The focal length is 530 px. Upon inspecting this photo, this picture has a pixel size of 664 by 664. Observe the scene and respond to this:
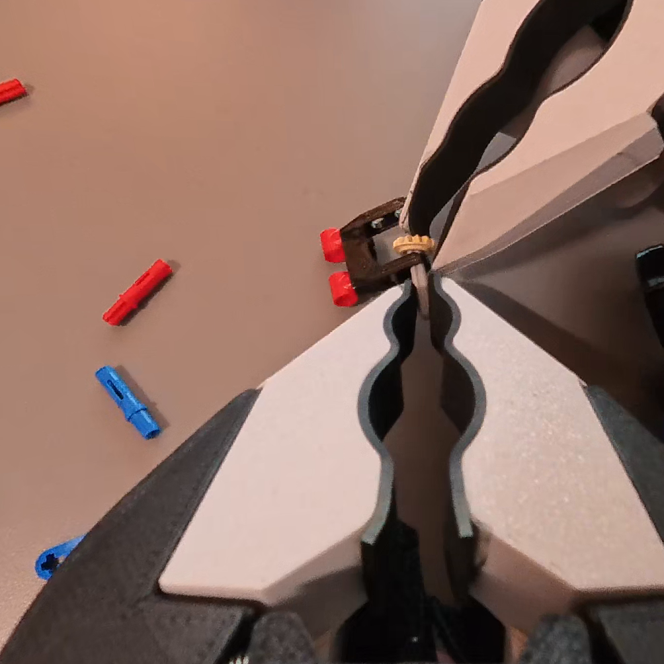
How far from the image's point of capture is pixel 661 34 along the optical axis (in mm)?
103

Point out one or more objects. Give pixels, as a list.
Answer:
- grey axle [420, 280]

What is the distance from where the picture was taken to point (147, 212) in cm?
18.4

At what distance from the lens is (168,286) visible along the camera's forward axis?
17.5 centimetres

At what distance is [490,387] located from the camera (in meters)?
0.091

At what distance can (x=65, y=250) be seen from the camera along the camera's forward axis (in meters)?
0.181

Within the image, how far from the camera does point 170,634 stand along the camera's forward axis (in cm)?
6.2

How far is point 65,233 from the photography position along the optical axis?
183 mm

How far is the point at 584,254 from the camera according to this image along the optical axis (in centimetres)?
17.0
